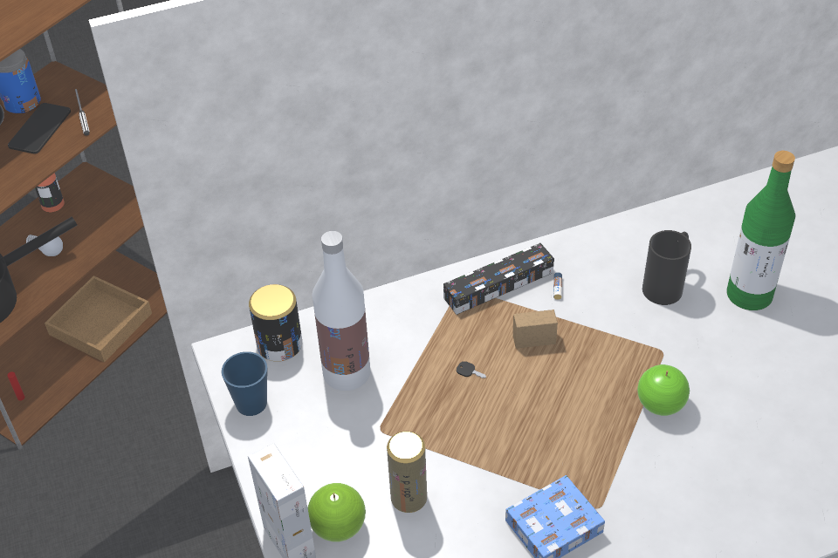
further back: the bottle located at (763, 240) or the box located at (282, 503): the bottle
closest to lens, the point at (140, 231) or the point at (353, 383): the point at (353, 383)
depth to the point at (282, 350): 1.94 m
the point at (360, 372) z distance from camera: 1.90 m
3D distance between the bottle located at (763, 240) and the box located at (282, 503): 0.85 m
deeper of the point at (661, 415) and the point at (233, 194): the point at (233, 194)
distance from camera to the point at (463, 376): 1.93 m
